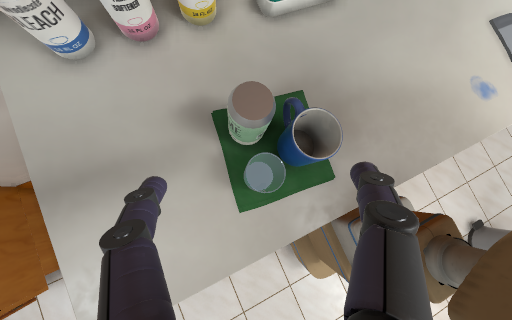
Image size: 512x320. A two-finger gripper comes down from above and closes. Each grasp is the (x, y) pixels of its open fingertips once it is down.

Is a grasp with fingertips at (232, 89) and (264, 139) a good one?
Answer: Yes

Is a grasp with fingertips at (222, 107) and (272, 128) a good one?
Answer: Yes

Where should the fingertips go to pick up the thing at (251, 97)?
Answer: [[220, 105], [279, 120]]

